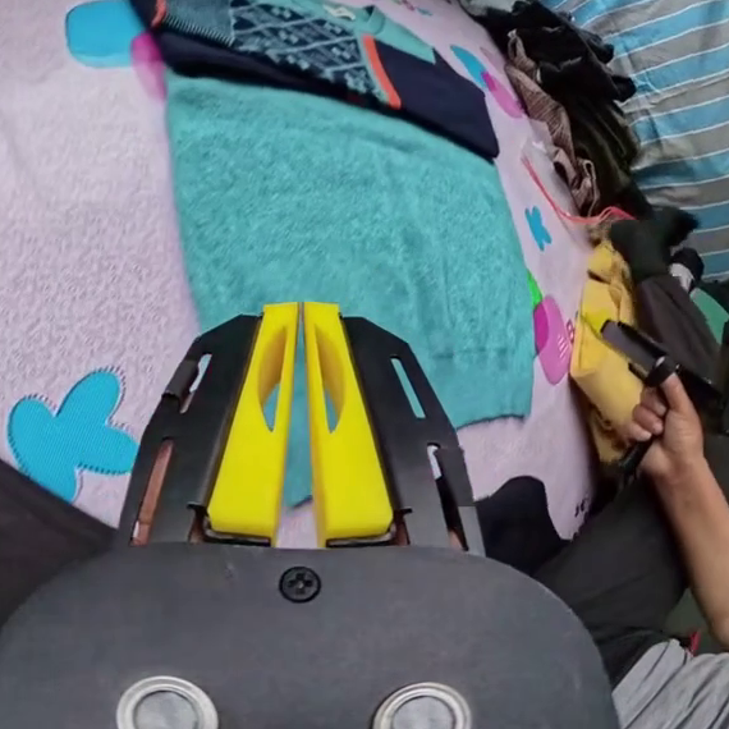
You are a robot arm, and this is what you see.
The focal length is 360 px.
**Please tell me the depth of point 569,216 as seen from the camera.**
74.7 cm

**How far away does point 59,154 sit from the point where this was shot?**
19.2 cm

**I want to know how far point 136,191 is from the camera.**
23.6 cm

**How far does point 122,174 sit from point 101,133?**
5.1 cm

